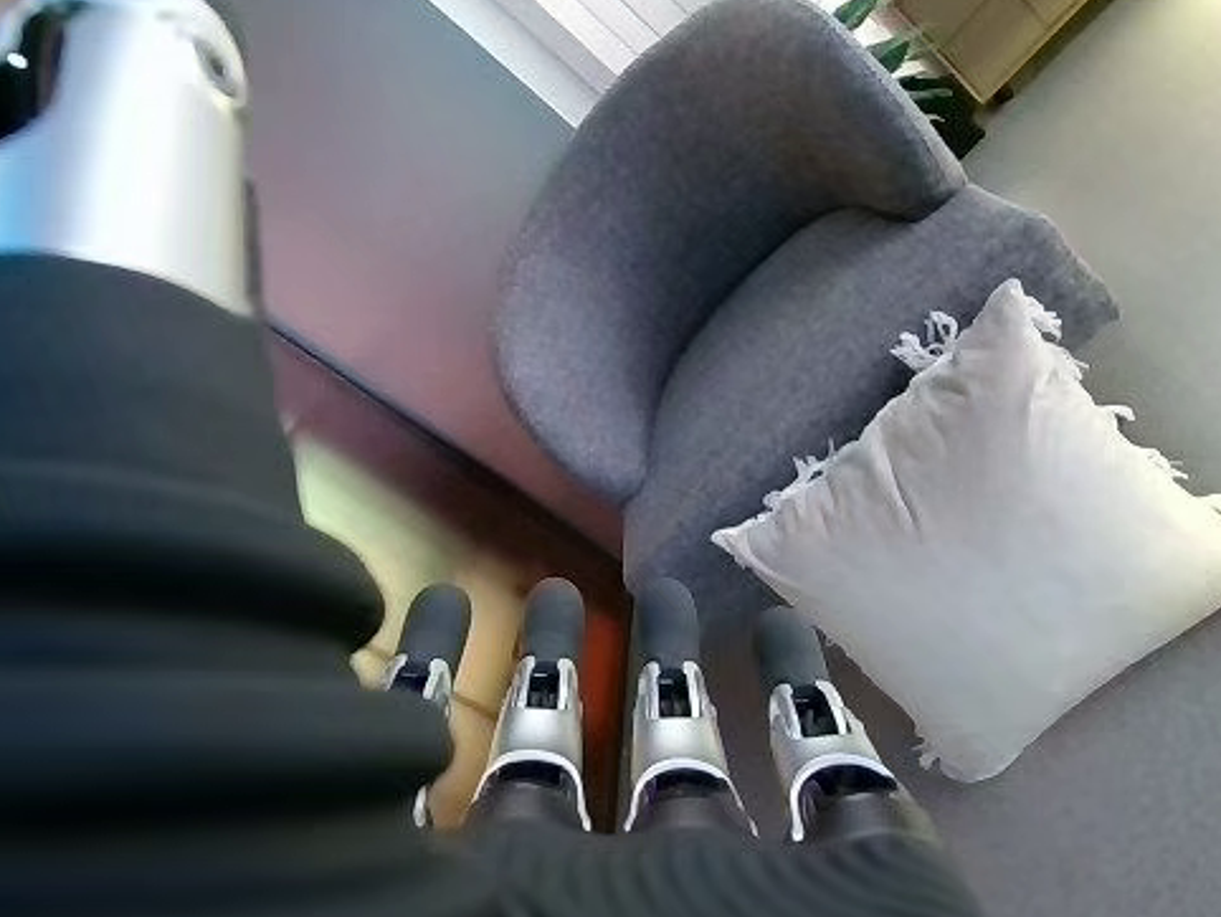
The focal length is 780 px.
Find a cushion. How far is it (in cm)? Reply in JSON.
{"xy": [1006, 533], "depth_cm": 76.1}
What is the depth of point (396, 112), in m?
1.55
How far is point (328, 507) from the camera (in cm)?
157.1
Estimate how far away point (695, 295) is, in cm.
144.3
